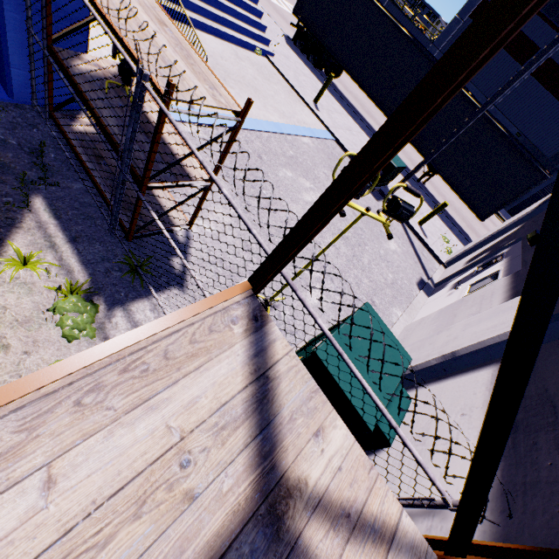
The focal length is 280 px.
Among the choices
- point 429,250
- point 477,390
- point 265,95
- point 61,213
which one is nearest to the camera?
point 477,390

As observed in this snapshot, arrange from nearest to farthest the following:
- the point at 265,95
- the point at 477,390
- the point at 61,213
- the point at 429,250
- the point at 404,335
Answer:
the point at 477,390 → the point at 61,213 → the point at 404,335 → the point at 265,95 → the point at 429,250

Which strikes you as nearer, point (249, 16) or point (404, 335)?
point (404, 335)

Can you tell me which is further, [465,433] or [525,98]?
[525,98]

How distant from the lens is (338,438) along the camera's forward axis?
4.97 feet

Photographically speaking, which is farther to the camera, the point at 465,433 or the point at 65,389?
the point at 465,433

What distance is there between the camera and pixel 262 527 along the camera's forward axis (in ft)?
3.66

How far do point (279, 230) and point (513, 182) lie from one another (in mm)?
12182

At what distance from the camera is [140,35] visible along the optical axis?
116 inches

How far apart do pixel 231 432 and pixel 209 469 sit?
16 cm

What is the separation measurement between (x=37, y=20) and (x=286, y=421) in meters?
5.60

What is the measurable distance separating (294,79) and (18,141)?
38.8 feet

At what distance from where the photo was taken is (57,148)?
4160 millimetres

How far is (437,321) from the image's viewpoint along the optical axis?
539cm

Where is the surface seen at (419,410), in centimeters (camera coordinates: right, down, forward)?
(154, 143, 306)

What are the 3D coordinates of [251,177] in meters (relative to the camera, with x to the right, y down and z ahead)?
(-0.67, -2.39, 6.57)

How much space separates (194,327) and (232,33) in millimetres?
13367

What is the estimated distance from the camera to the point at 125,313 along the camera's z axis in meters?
3.45

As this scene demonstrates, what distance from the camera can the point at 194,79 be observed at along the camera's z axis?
3.08 m

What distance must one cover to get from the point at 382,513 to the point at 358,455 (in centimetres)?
27

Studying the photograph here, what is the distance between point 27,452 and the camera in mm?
883

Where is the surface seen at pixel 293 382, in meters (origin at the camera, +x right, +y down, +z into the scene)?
(0.08, 0.57, 1.55)

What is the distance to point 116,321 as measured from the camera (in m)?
3.34
